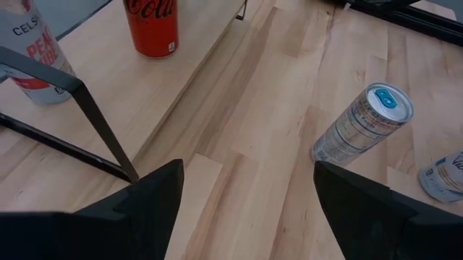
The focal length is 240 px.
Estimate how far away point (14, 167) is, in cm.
28.1
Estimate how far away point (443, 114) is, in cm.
44.5
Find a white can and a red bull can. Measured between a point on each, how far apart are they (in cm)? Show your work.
White can: pixel (441, 176), depth ~ 32.2 cm
Red bull can: pixel (378, 112), depth ~ 23.5 cm
Offset in the image plane ~ 16.5 cm
Depth offset = 32.2 - 23.5 = 8.7 cm
Total distance = sqrt(offset in the image plane**2 + depth offset**2) = sqrt(16.5**2 + 8.7**2) = 18.7 cm
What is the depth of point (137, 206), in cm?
6.3
